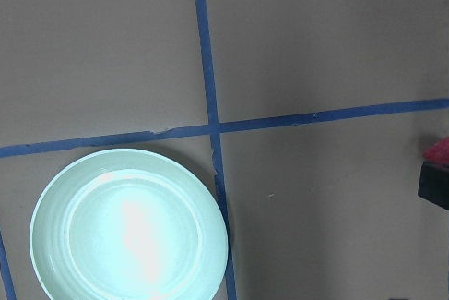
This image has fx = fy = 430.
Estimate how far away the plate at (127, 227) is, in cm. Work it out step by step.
True size ≈ 19.6 cm
Edges: (32, 217), (224, 267)
Size in the image = √((224 − 32)² + (267 − 217)²) = 198 px
Distance from the camera = focal length × true size ÷ size in the image = 430 × 19.6 ÷ 198 = 42.6 cm
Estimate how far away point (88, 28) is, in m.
0.406
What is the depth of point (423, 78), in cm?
41.6
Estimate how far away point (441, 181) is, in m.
0.329
